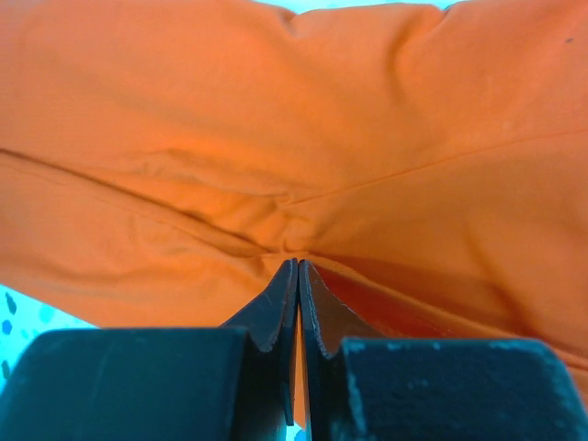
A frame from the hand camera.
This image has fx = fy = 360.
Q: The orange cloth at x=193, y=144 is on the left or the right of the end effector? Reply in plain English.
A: Left, that's it.
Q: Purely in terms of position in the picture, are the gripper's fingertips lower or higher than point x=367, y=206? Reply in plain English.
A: The gripper's fingertips are lower in the picture.
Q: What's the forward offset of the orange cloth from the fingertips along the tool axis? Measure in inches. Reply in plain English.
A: Roughly 3in ahead of the tips.
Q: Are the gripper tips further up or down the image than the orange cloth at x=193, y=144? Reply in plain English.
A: The gripper tips are further down in the image.
